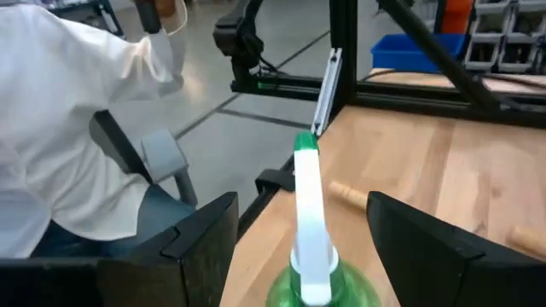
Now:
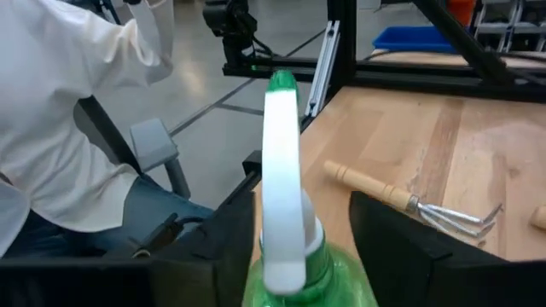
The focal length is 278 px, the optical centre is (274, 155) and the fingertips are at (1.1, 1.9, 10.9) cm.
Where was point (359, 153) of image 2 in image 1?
[360, 173]
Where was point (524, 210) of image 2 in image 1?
[502, 228]
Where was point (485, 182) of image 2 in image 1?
[471, 200]
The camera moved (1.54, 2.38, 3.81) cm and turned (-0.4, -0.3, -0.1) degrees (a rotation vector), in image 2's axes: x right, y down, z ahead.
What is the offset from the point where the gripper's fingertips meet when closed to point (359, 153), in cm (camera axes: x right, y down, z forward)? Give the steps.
In image 1: (360, 173)
Lens distortion: small
With the camera's turn undone = (360, 173) rotated by (0.4, 0.3, 0.1) degrees = (362, 171)
Parallax in y = 171 − 153 = 18 px
Pixels from centre = 171 − 155 = 16 px
Depth = (focal length × move down − pixels from centre × move ahead) ÷ parallax = (278 × 2.38 − 16 × 3.81) ÷ 18 = (661.64 − 60.96) ÷ 18 = 600.68 ÷ 18 = 33.4 cm
Right of the camera = (x − centre x) × depth ÷ focal length = (359 − 274) × 33.4 ÷ 278 = 10.2 cm
Down from the camera = (y − centre y) × depth ÷ focal length = (153 − 155) × 33.4 ÷ 278 = -0.2 cm
From the fingertips = (right, down, depth) − fingertips = (10.2, -0.2, 33.4) − (1.1, 1.9, 10.9) = (9.1, -2.1, 22.5) cm
Between the fingers? no
